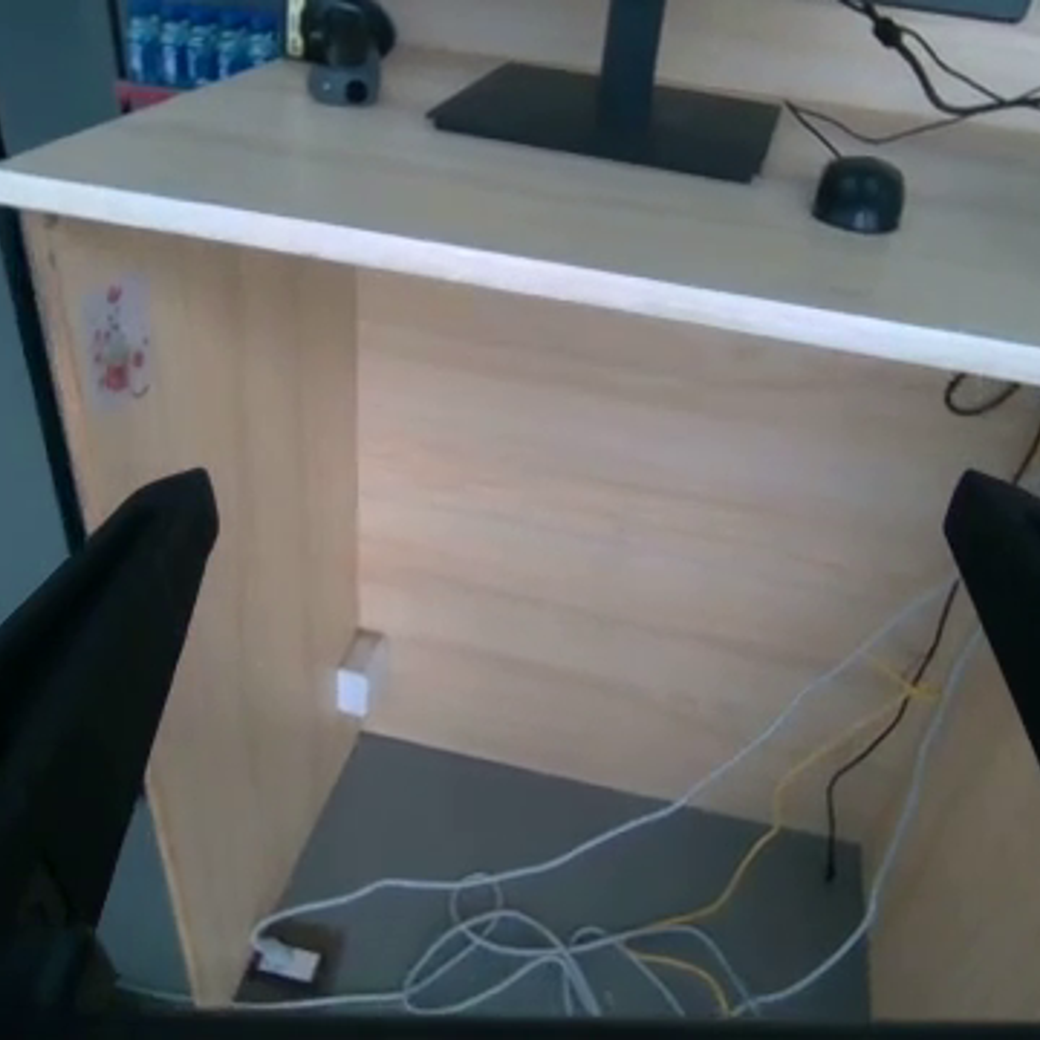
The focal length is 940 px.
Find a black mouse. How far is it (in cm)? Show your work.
Pixel: (862, 183)
Edge pixels: (816, 195), (902, 195)
Size in the image = 902 − 816 = 86 px
Actual size ≈ 4.9 cm
Depth = focal length × actual size ÷ size in the image = 940 × 4.9 ÷ 86 = 53.6 cm
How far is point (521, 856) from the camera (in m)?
1.219
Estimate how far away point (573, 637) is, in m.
1.174
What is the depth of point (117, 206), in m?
0.484
